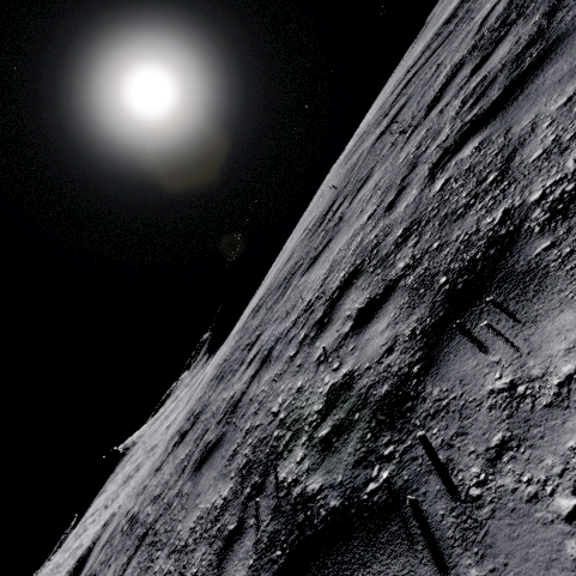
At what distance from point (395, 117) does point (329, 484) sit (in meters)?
8.67

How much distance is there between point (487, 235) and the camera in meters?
2.66

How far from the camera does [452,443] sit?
6.14 feet

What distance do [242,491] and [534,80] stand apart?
4.52m

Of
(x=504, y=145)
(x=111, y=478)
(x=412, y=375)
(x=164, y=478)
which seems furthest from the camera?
(x=111, y=478)

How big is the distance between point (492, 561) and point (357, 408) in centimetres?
138

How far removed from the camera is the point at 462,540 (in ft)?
5.05

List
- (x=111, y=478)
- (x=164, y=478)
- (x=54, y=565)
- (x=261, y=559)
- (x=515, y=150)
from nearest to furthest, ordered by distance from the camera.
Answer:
(x=261, y=559), (x=515, y=150), (x=164, y=478), (x=54, y=565), (x=111, y=478)

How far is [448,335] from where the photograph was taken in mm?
2381

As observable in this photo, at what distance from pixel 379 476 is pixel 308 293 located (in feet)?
13.7

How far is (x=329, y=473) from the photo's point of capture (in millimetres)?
2575

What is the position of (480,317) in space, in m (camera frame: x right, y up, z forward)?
(1.05, -0.16, 2.23)

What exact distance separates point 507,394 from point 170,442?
41.9 feet

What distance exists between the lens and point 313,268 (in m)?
7.25

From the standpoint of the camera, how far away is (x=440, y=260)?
3.01 metres

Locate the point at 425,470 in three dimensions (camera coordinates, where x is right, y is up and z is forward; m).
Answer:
(0.65, -0.87, 1.91)

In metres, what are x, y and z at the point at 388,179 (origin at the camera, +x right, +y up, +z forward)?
(1.50, 1.66, 5.97)

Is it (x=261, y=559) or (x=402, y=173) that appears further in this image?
(x=402, y=173)

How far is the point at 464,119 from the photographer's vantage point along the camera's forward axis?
4547 mm

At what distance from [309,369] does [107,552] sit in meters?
10.5

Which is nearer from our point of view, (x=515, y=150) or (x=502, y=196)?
(x=502, y=196)

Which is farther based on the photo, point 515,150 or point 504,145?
point 504,145

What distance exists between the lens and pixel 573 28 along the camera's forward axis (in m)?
3.51
